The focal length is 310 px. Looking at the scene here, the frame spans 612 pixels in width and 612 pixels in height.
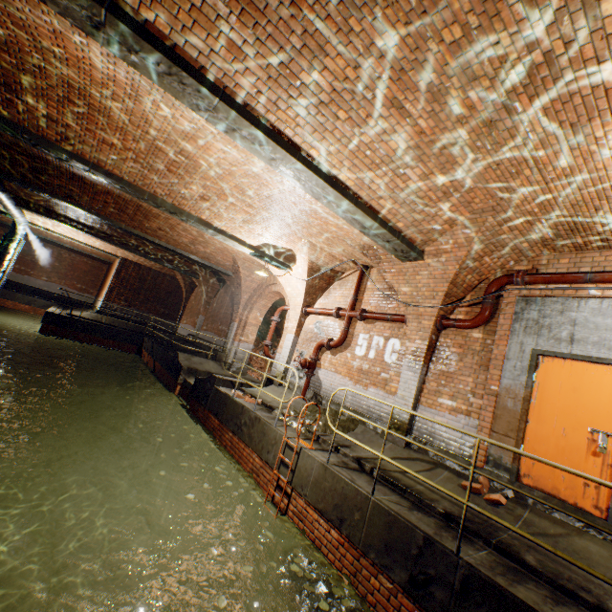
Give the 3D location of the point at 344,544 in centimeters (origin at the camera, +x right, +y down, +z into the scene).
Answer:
(57, 351, 450)

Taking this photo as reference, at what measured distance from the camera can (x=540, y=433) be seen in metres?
4.93

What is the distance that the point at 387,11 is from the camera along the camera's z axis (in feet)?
9.12

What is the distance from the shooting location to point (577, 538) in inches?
160

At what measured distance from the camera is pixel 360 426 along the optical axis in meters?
7.33

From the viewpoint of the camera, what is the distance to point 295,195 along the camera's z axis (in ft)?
20.2

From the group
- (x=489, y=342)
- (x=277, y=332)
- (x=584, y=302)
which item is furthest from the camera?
(x=277, y=332)

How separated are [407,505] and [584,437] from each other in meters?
2.82

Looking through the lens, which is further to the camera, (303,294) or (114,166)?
(303,294)

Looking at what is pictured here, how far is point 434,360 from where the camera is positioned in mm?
6766

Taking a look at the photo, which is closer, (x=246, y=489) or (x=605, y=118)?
(x=605, y=118)

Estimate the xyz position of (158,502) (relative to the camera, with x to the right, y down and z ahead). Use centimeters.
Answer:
(-474, 630, 981)

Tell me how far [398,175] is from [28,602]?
11.5 meters

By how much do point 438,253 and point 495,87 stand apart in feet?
11.1

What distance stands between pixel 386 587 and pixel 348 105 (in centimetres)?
604

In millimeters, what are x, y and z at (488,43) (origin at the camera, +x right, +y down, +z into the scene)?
(1659, -2391, 2787)

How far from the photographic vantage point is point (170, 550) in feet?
26.6

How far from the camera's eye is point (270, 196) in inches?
268

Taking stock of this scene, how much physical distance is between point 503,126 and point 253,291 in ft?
39.6

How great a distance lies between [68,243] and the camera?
2234cm

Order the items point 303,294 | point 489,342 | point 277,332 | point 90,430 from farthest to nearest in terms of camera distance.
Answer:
point 277,332 > point 90,430 > point 303,294 > point 489,342

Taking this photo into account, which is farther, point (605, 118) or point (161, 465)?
point (161, 465)

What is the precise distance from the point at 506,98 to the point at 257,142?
3.03 m
